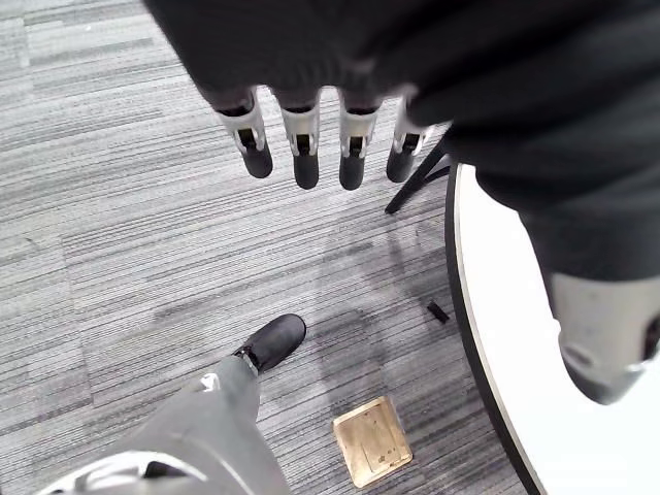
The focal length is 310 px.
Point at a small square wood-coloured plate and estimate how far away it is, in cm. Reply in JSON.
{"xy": [372, 441], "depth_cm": 52.3}
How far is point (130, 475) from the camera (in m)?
0.118
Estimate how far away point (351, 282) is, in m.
0.594
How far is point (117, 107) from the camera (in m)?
0.625
